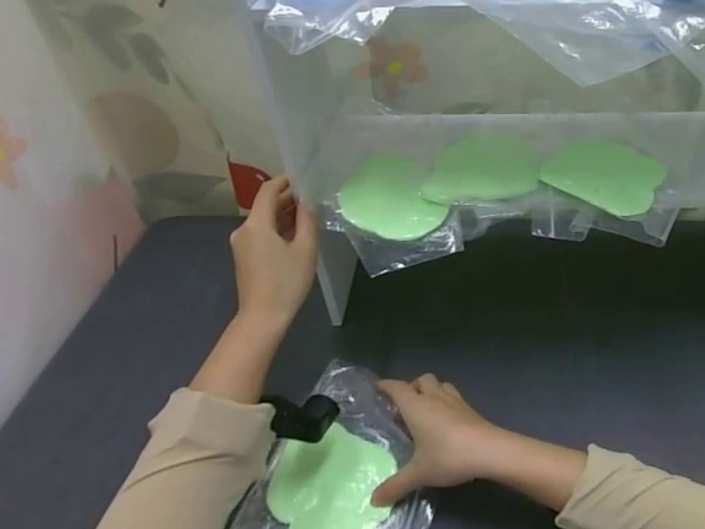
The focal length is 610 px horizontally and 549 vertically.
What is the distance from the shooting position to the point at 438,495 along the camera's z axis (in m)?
0.48

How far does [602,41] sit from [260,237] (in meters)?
0.28

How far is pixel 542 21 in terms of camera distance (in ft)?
1.01

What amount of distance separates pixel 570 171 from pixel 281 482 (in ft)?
1.15

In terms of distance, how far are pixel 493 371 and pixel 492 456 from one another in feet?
0.52

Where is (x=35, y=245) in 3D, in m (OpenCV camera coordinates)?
(-0.275, -0.023, 0.611)

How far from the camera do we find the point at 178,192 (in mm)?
832

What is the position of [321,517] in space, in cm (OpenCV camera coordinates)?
(-1.9, 20.3, 48.4)

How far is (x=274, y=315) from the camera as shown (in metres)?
0.44

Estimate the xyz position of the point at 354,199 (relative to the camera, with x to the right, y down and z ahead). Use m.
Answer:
(0.002, -0.057, 0.486)

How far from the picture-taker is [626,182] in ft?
1.46

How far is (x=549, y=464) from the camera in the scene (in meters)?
0.39

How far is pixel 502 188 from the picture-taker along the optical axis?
18.11 inches

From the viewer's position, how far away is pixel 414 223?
46.0 cm

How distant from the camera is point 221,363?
43.4 centimetres

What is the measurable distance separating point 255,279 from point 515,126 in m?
0.27

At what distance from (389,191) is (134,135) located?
1.407 feet
